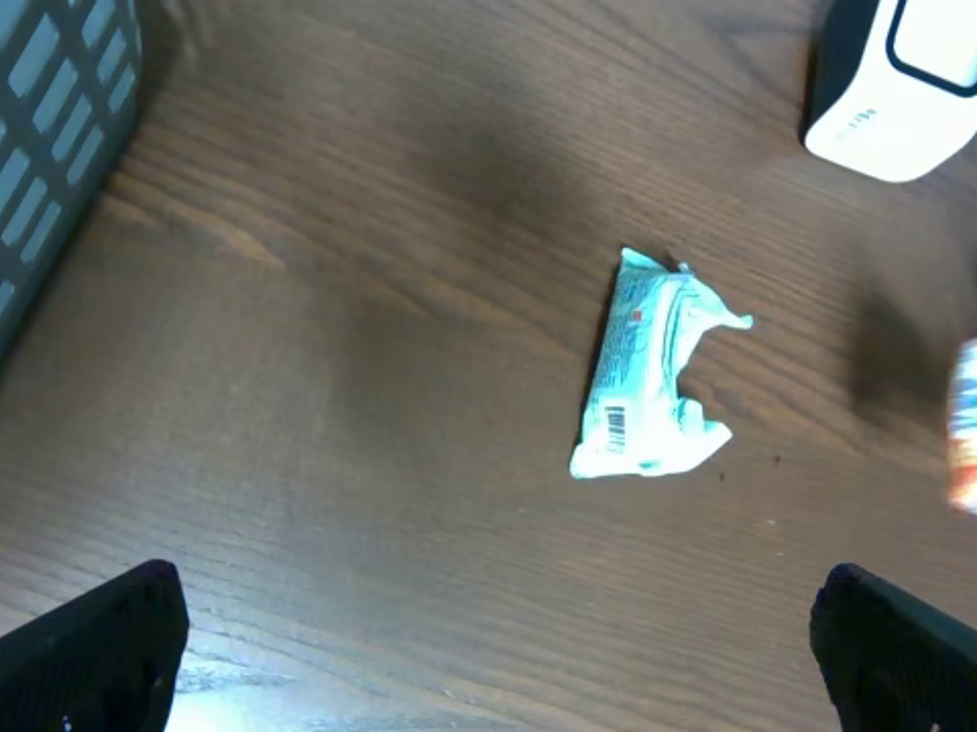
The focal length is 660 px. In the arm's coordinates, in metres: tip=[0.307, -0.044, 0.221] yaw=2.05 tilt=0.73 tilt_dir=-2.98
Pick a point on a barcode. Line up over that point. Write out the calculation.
Barcode: pixel (615, 413)
Spot straight below the gripper: (360, 544)
Gap right in the image ≈ 0.122 m
Gap up in the image ≈ 0.065 m
Image right, in the arm's axes = (cos(yaw), sin(yaw)) = (cos(2.05), sin(2.05)) = (-0.461, 0.887)
Image up, in the arm's axes = (-sin(yaw), cos(yaw)) = (-0.887, -0.461)
Move = gap right × image right + gap up × image up = 0.122 × (-0.461, 0.887) + 0.065 × (-0.887, -0.461) = (-0.114, 0.078) m
Goal = tip + move = (0.307, -0.044) + (-0.114, 0.078) = (0.193, 0.034) m
Length of the move = √((-0.114)² + 0.078²) = 0.138 m
Lined up before moving (within 0.02 m)? 0.138 ≥ 0.02, so no
